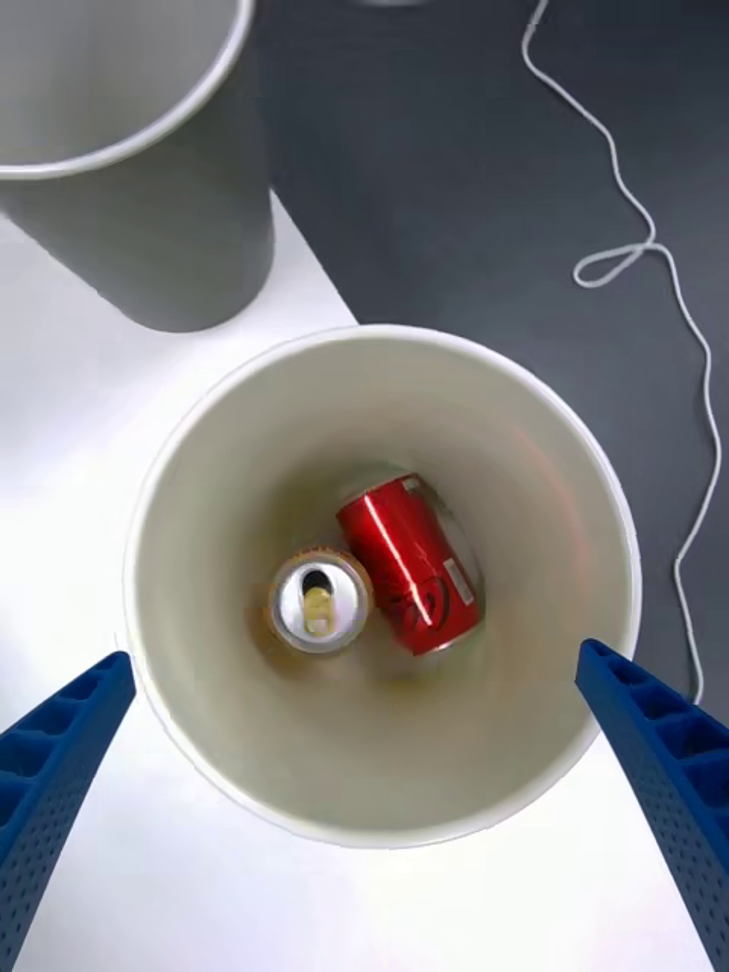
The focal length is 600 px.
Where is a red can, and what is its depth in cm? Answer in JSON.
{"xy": [407, 565], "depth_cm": 40.3}
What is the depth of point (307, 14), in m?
1.476
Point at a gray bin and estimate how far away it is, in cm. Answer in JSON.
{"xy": [135, 196], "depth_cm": 31.6}
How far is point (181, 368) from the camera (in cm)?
50.8
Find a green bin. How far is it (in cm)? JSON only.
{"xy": [196, 500], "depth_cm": 28.5}
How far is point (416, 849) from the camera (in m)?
0.432
